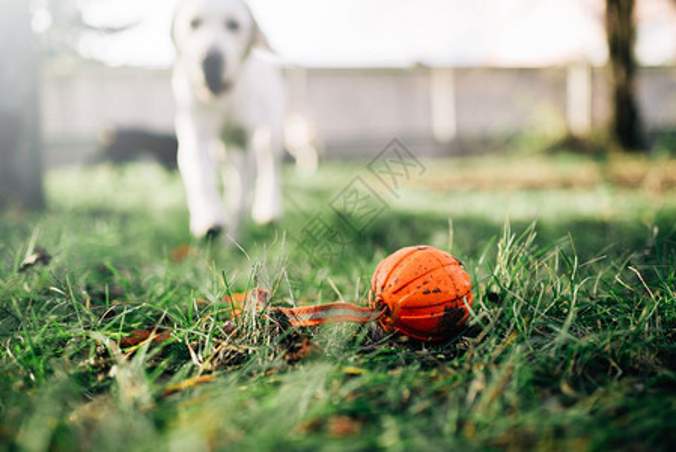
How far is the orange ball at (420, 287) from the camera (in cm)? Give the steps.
Edges: (368, 295), (473, 295)
Actual size ≈ 6.7 cm
Size in the image = 473 - 368 = 105 px
Focal length ≈ 780 px
Distance = focal length * actual size / size in the image = 780 * 6.7 / 105 = 49.8 cm
